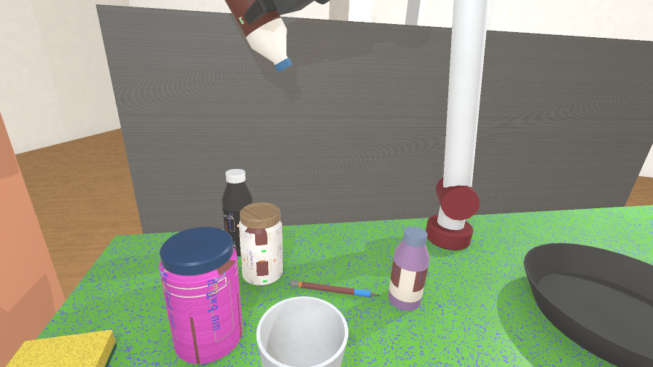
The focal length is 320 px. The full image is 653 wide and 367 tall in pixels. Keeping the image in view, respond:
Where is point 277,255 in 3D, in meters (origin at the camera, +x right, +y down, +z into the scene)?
(-0.072, 0.104, 0.465)

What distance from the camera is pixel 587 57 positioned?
2.559 feet

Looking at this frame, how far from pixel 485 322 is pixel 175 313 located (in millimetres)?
386

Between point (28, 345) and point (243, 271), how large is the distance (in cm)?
23.9

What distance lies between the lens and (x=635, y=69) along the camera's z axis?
81.8cm

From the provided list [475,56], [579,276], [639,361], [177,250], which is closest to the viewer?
[177,250]

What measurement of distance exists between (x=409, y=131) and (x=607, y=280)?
456 millimetres

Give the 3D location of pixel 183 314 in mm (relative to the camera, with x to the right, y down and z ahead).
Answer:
(-145, 133, 323)

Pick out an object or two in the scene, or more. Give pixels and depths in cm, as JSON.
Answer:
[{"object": "jar", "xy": [261, 243], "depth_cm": 44.2}, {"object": "bottle", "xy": [409, 270], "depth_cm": 41.9}, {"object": "pen", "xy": [332, 288], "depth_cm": 46.7}]

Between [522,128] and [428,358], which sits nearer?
[428,358]

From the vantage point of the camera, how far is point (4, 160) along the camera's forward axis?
49.1 cm

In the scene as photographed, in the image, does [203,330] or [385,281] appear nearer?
[203,330]

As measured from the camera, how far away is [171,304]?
1.063ft

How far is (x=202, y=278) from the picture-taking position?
312 mm

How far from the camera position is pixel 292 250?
0.565m

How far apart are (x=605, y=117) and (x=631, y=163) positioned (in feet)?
0.675

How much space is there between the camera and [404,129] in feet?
2.505

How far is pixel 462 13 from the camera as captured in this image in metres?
0.462
